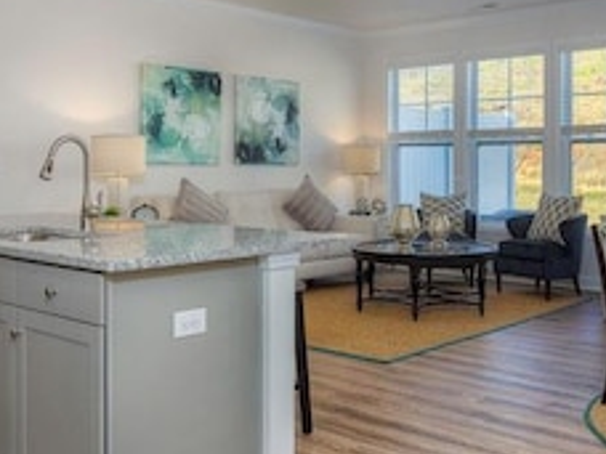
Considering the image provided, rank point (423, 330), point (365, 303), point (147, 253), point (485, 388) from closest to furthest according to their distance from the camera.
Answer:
point (147, 253) → point (485, 388) → point (423, 330) → point (365, 303)

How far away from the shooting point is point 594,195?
766cm

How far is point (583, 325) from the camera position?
5910mm

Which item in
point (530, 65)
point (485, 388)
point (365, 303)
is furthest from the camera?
point (530, 65)

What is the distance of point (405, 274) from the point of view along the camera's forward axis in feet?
27.5

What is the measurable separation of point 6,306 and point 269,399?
933 mm

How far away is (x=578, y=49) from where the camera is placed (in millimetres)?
7681

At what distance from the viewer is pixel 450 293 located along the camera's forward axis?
7.09 meters

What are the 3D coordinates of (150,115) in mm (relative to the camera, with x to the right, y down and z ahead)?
(-1288, -955, 7192)

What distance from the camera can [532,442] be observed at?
3452mm

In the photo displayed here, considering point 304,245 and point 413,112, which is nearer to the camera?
point 304,245

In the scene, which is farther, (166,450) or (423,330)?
(423,330)

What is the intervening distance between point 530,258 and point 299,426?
4.05m

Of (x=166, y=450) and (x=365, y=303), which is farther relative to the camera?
(x=365, y=303)

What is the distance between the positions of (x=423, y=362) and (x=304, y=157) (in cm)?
419

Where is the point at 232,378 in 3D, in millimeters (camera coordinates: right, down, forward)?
(-225, 500, 2746)

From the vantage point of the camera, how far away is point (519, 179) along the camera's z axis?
27.1 feet

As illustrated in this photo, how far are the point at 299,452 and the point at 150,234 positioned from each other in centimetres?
107

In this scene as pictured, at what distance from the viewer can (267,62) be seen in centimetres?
826

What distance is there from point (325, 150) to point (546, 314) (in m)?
3.45

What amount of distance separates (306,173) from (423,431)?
17.5 ft

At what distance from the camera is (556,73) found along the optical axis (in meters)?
7.85

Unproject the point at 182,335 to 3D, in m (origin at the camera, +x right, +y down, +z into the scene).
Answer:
(-0.37, 0.34, 2.60)
